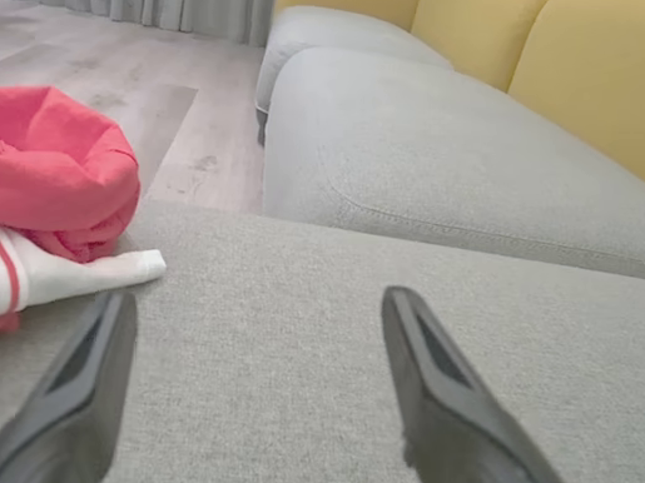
Prompt: Estimate the extra distance from the camera to the spot at (579, 66) compared with the spot at (108, 180).
Response: 1111 millimeters.

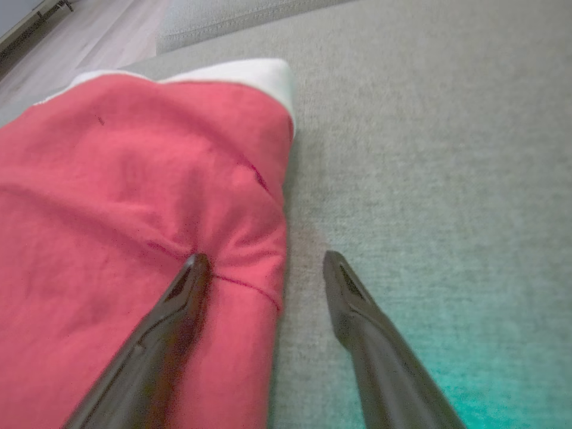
Prompt: Estimate the extra distance from the camera to the spot at (388, 19) compared with the spot at (382, 351).
Response: 135 millimeters.

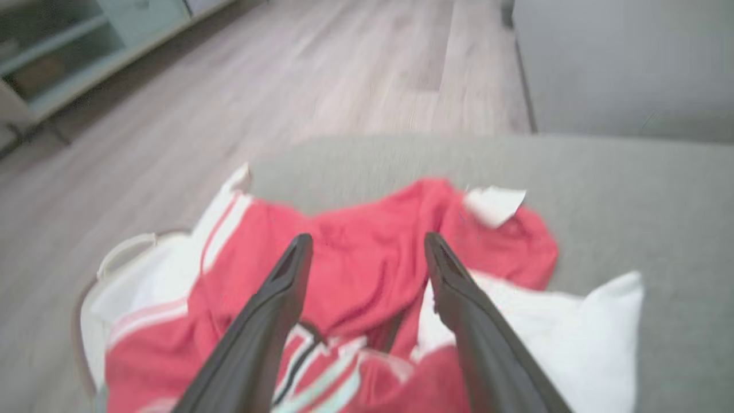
Prompt: Estimate the extra distance from the camera to the spot at (370, 88) compared with the spot at (298, 194).
Response: 867 millimeters.

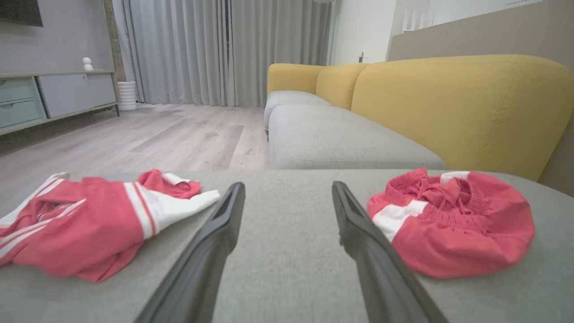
Prompt: Estimate the extra distance from the camera to the spot at (52, 69) compared with the spot at (128, 144).
Response: 295 millimeters.

